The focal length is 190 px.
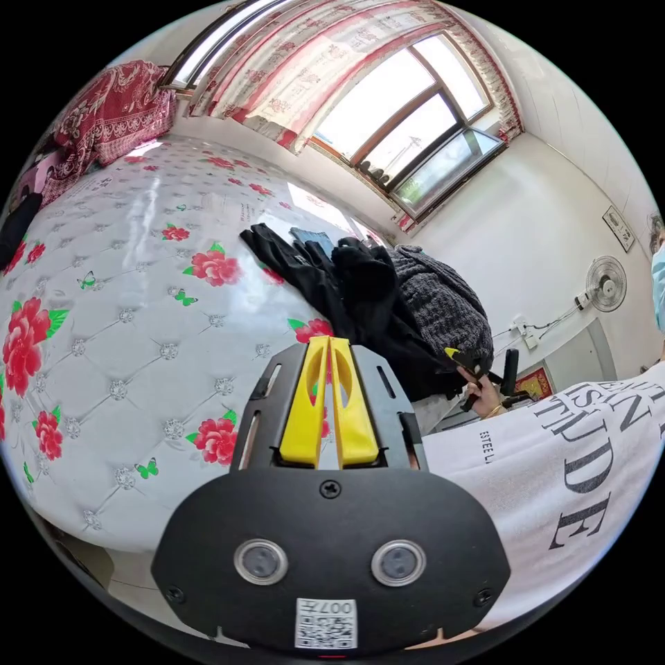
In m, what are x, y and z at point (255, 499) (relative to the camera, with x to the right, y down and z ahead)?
(-0.023, 0.046, 0.041)

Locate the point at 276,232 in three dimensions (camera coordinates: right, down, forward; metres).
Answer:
(-0.224, -0.393, 0.648)

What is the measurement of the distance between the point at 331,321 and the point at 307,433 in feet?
1.554

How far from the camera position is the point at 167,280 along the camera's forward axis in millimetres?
294

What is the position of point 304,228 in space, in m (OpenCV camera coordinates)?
(-0.150, -0.509, 0.818)

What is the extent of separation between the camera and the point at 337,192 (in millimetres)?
1466

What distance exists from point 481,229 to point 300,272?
1.896 m

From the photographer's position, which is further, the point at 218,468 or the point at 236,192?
the point at 236,192

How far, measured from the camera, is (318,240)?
2.544 feet

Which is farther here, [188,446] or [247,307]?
[247,307]

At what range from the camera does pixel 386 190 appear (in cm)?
176.2

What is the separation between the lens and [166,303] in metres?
0.275

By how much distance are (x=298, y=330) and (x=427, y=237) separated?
6.592ft

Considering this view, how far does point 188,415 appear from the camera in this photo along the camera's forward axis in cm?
20.7

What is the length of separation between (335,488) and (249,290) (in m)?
0.454

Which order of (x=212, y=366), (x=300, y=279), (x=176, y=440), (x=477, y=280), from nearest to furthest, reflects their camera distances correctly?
1. (x=176, y=440)
2. (x=212, y=366)
3. (x=300, y=279)
4. (x=477, y=280)

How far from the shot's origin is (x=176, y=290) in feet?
0.982

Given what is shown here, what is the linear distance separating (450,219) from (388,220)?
0.671m

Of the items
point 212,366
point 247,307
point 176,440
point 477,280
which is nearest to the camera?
point 176,440

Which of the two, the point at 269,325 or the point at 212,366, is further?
the point at 269,325

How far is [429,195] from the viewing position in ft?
5.195

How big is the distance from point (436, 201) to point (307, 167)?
1226 millimetres

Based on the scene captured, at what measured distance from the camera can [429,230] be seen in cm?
175.7
